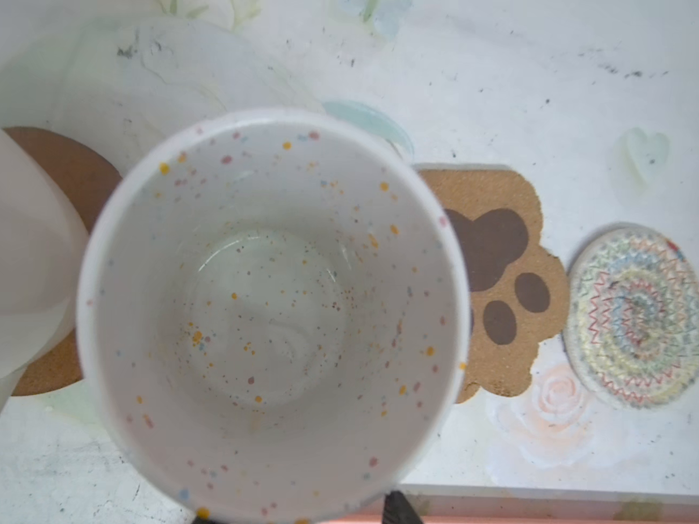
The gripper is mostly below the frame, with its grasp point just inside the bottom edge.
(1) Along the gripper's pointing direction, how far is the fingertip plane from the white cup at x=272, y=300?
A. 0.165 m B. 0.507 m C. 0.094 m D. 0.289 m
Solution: C
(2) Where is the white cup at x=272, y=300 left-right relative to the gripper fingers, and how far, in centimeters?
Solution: Left by 1.5 cm
